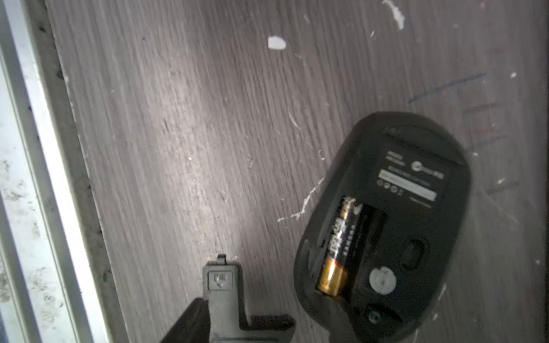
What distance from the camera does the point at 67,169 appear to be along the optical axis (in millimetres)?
127

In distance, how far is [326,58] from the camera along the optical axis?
0.397 feet

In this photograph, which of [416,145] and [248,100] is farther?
[248,100]

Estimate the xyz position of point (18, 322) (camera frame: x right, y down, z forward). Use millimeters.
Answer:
(-146, 80, 129)

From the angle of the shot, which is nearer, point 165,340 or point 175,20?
point 165,340

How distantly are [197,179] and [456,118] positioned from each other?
13.9cm

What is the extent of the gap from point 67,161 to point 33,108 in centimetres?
3.2

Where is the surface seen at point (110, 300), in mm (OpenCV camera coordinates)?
(-93, 68, 130)

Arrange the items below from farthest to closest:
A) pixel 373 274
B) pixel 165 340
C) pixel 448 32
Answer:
pixel 448 32
pixel 373 274
pixel 165 340

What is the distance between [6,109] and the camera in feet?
0.412

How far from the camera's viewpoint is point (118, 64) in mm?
124

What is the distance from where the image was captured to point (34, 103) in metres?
0.125

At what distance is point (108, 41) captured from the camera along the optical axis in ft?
0.406

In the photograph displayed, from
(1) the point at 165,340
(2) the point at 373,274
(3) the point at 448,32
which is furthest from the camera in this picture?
(3) the point at 448,32

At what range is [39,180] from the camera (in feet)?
0.419

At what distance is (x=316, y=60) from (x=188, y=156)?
8.2cm

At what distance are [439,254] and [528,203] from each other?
0.074 meters

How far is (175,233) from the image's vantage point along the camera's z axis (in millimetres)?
127

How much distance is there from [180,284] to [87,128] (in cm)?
9.5

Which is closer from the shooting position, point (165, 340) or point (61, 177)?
point (165, 340)

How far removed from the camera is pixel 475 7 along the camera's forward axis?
119 millimetres

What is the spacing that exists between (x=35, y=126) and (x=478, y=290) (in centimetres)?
25.5

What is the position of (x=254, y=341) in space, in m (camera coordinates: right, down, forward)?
(-0.011, 0.085, 0.123)
